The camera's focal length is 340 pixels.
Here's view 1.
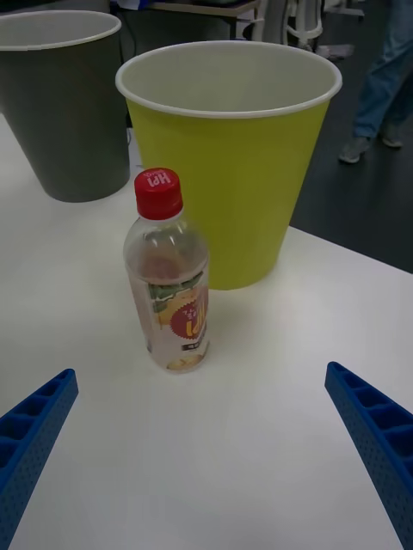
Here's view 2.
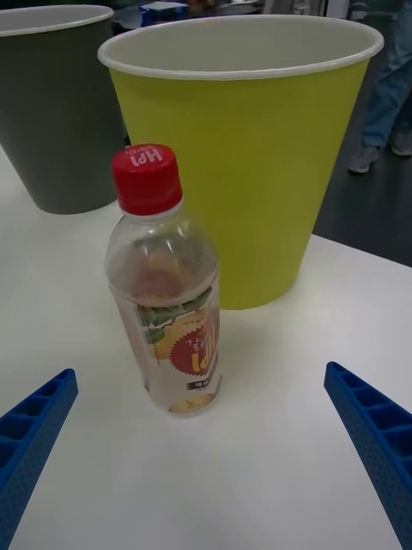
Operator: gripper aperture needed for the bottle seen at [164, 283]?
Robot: about 6.3 cm
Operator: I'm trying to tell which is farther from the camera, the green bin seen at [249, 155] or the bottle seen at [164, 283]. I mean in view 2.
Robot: the green bin
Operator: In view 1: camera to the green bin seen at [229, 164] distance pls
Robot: about 28.5 cm
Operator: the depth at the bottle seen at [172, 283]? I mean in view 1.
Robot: about 25.1 cm
